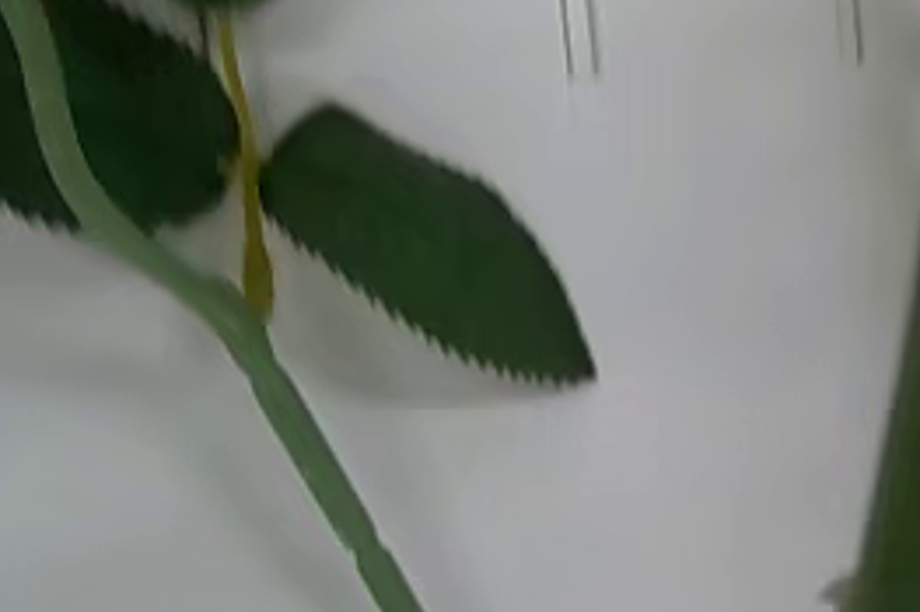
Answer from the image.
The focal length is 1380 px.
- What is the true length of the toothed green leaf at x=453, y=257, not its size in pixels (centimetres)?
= 5.5
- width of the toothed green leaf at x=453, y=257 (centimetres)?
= 2.4
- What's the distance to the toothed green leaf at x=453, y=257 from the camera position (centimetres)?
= 20.6
